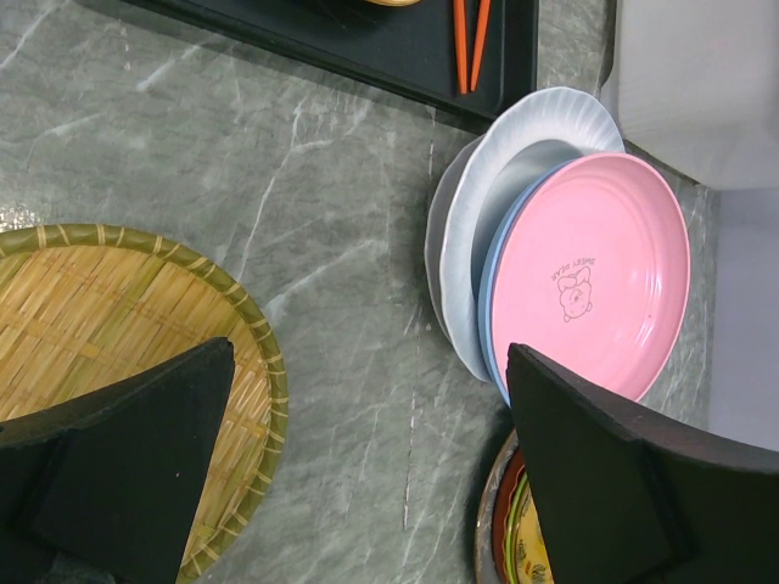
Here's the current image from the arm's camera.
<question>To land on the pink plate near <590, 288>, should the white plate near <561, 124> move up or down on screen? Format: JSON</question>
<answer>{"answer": "down"}</answer>
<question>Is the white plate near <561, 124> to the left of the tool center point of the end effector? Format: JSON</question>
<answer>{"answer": false}</answer>
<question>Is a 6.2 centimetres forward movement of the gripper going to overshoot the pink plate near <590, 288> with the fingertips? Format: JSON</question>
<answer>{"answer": false}</answer>
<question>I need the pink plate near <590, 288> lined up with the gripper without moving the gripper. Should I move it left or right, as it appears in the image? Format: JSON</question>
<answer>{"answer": "left"}</answer>
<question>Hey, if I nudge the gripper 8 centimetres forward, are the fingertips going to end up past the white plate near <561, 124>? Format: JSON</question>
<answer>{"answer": false}</answer>
